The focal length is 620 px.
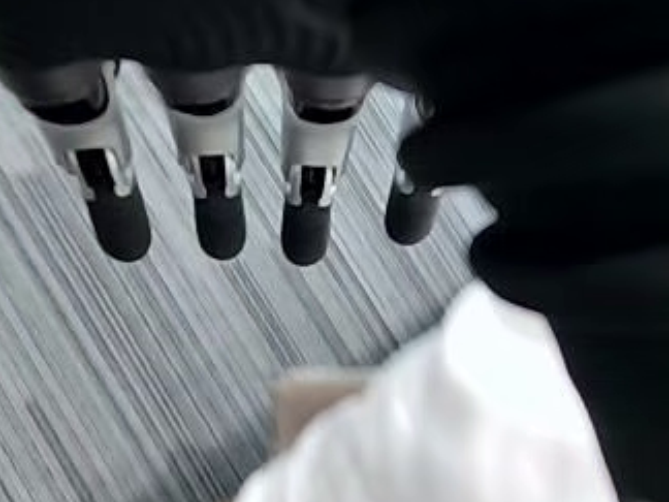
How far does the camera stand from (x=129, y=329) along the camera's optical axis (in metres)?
0.690

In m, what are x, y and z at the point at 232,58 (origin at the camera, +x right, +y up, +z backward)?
(-0.014, 0.025, -0.084)

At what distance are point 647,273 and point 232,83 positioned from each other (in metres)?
0.098

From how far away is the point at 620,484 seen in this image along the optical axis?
80 millimetres

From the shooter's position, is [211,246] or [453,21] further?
[211,246]

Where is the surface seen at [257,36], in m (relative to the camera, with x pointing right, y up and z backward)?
(-0.010, 0.026, -0.078)

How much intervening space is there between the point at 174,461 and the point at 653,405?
0.651 m

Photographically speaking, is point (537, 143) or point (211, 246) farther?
point (211, 246)

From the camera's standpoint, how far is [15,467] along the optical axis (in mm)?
582

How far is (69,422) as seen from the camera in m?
0.621

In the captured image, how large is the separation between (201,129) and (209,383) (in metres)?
0.592

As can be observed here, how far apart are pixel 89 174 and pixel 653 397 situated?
4.59 inches

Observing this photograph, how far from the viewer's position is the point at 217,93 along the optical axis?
5.38 inches

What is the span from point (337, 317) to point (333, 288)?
0.040 meters

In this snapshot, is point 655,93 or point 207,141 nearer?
point 655,93

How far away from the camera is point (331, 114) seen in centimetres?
14.0

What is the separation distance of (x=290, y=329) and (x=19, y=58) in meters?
0.691

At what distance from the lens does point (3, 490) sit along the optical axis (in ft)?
1.866

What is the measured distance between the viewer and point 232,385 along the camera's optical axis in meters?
0.711

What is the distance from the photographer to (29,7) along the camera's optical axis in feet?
0.255

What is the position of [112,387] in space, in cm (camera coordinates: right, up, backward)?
(-24.4, -14.9, -65.6)
